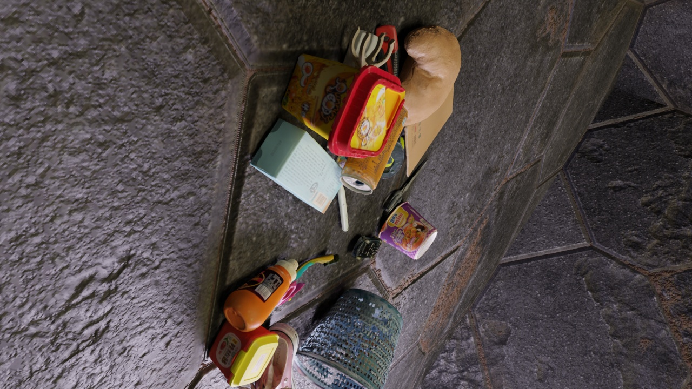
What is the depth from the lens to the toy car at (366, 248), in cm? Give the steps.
Opposite edges: (353, 247), (379, 246)
True span across the line of sight ≈ 5.7 cm
Span in pixels = √((379 - 353)² + (247 - 246)²) = 26 px
Focal length ≈ 500 px
Distance = focal length × true span / span in pixels = 500 × 5.7 / 26 = 109.6 cm
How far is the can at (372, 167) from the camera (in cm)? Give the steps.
Opposite edges: (404, 106), (364, 194)
True span across the line of sight ≈ 14.9 cm
Span in pixels = √((404 - 364)² + (194 - 106)²) = 97 px
Distance = focal length × true span / span in pixels = 500 × 14.9 / 97 = 76.8 cm
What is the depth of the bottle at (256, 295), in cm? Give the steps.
Opposite edges: (293, 259), (235, 328)
True span across the line of sight ≈ 14.5 cm
Span in pixels = √((293 - 235)² + (328 - 259)²) = 90 px
Distance = focal length × true span / span in pixels = 500 × 14.5 / 90 = 80.6 cm
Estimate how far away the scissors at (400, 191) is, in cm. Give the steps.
Opposite edges: (428, 159), (383, 206)
True span across the line of sight ≈ 14.7 cm
Span in pixels = √((428 - 383)² + (206 - 159)²) = 65 px
Distance = focal length × true span / span in pixels = 500 × 14.7 / 65 = 113.1 cm
